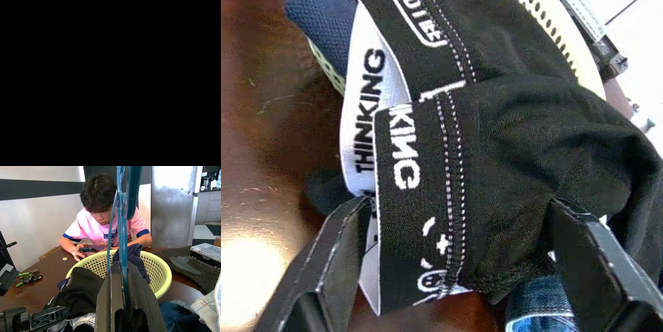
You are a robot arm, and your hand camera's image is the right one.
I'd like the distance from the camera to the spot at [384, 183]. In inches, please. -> 3.5 inches from the camera.
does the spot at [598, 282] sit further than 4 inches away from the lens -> nope
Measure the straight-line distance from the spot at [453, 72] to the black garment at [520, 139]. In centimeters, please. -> I'd say 3.8 centimeters.
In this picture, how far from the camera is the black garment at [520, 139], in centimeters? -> Estimated at 10.3 centimeters.
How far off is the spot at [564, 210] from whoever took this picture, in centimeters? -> Maybe 9.5 centimeters.
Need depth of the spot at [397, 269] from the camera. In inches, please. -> 3.6 inches, roughly.
